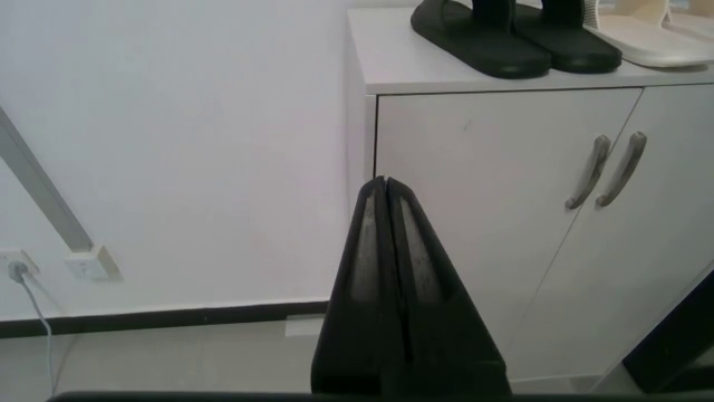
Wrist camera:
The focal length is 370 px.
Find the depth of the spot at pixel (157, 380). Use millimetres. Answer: Somewhere near 739 mm.
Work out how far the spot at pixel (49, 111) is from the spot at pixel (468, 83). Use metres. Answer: It's about 0.554 m.
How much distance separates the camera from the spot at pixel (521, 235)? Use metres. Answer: I'd estimate 0.380 m.
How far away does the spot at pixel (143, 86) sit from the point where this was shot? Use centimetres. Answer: Roughly 48.9 cm.
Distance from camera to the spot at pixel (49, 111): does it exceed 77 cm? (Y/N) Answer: N
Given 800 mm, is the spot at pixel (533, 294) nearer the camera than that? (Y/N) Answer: Y
